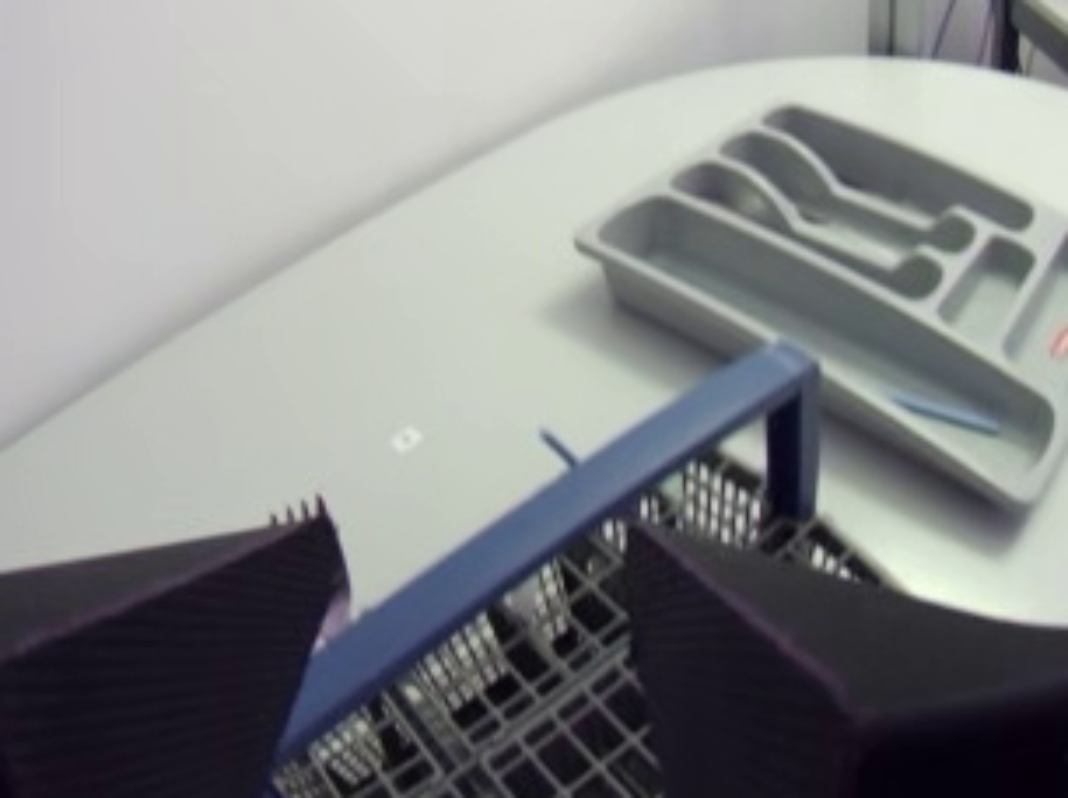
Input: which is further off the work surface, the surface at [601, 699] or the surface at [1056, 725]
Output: The surface at [1056, 725].
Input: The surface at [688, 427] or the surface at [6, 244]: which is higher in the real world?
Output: The surface at [688, 427].
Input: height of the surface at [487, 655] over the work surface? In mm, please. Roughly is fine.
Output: 120 mm.
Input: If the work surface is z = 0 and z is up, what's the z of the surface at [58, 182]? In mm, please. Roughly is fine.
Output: 173 mm.
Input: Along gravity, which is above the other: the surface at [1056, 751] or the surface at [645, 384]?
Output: The surface at [1056, 751].
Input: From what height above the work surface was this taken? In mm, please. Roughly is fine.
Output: 378 mm.
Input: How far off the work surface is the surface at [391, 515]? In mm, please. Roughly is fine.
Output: 0 mm.
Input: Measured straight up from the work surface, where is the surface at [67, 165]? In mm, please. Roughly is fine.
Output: 182 mm.
